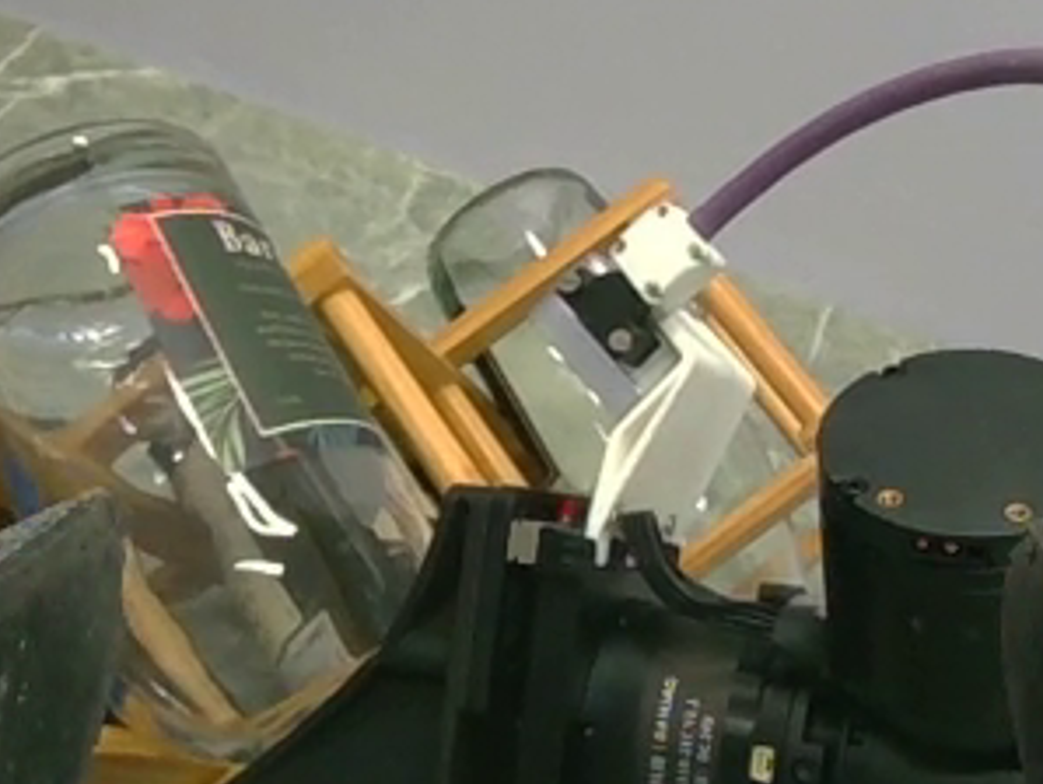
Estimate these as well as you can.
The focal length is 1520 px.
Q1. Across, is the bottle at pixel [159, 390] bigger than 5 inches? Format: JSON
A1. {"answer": false}

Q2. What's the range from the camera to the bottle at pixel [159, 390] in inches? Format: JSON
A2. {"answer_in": 14.3}

